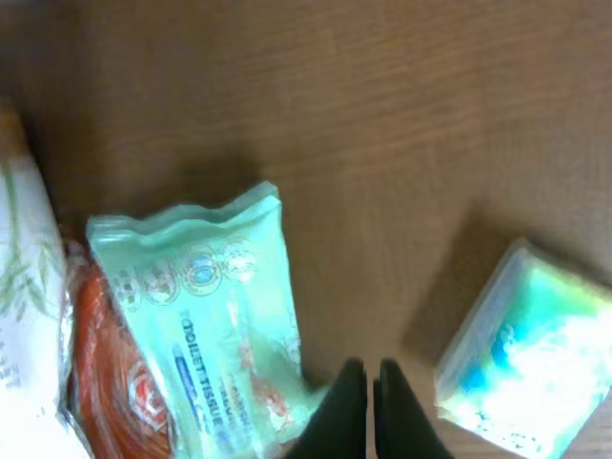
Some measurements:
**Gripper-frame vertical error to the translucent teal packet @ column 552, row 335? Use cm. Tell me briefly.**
The gripper should go 2.4cm down.

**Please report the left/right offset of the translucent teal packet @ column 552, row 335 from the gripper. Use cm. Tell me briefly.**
6.5cm right, approximately.

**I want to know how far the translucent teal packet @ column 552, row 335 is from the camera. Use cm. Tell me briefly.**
Looks like 14.6cm.

